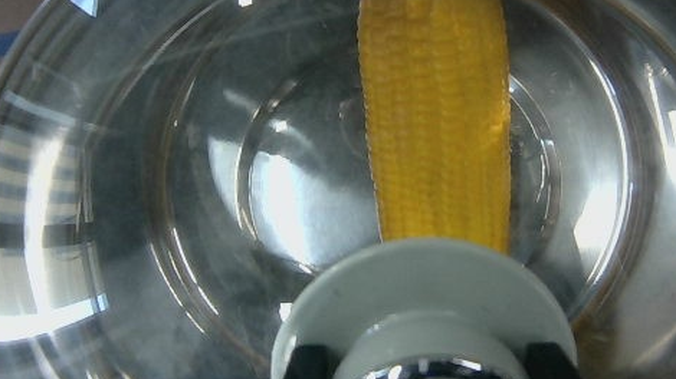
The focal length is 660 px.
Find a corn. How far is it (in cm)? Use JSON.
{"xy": [435, 61], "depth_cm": 20.9}
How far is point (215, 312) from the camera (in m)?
0.256
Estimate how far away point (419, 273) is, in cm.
14.9
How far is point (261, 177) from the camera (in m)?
0.287
